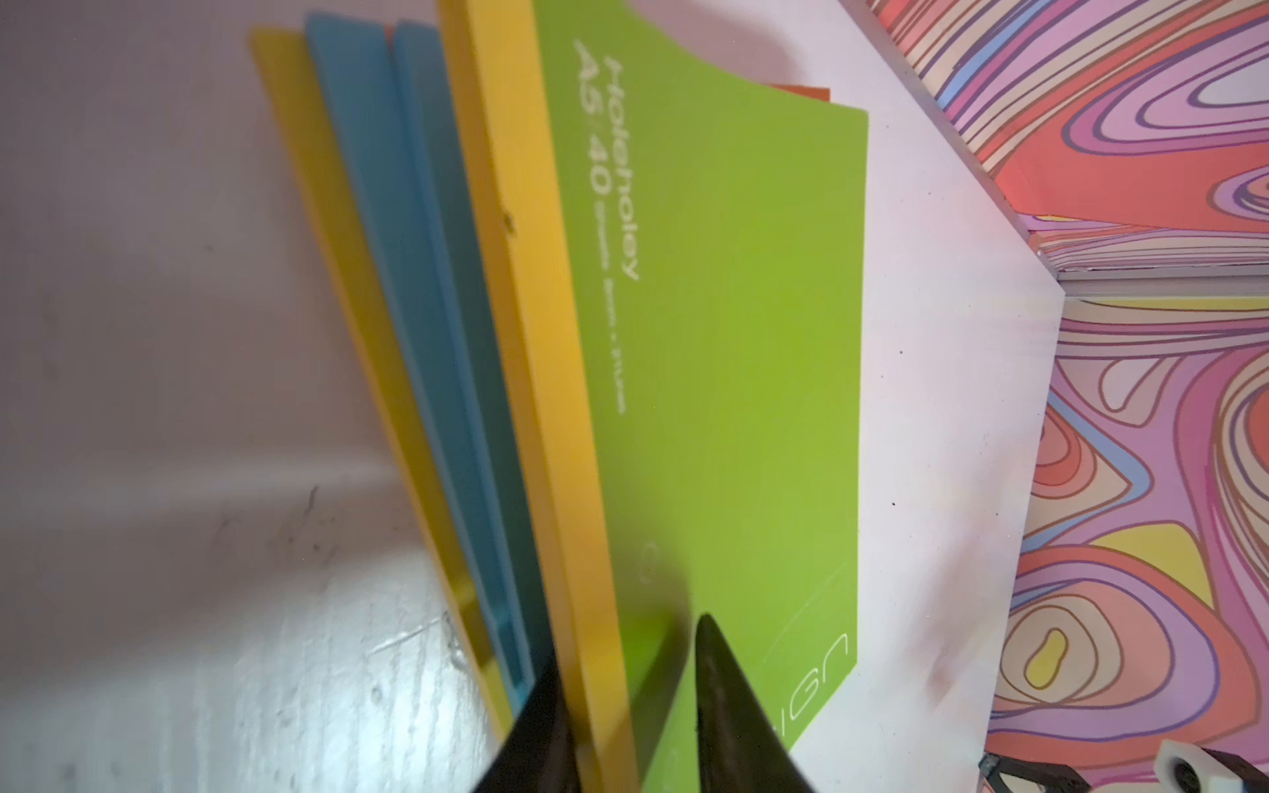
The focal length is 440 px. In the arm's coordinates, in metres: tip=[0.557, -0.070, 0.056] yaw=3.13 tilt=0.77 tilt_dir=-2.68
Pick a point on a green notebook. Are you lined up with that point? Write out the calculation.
Green notebook: pixel (667, 186)
Spot straight below the gripper: (638, 641)
Offset right in the picture ≈ 0.003 m
Offset up in the picture ≈ 0.086 m
Picture right, in the arm's axes = (cos(yaw), sin(yaw)) = (cos(3.13), sin(3.13)) = (-1.000, 0.012)
Picture up, in the arm's axes = (-sin(yaw), cos(yaw)) = (-0.012, -1.000)
Move = offset right × picture right + offset up × picture up = 0.003 × (-1.000, 0.012) + 0.086 × (-0.012, -1.000) = (-0.004, -0.086) m
New position = tip + move = (0.557, -0.070) + (-0.004, -0.086) = (0.553, -0.156) m
Distance to move = √((-0.004)² + (-0.086)²) = 0.086 m
Lined up (within 0.02 m)? 0.086 ≥ 0.02, so no
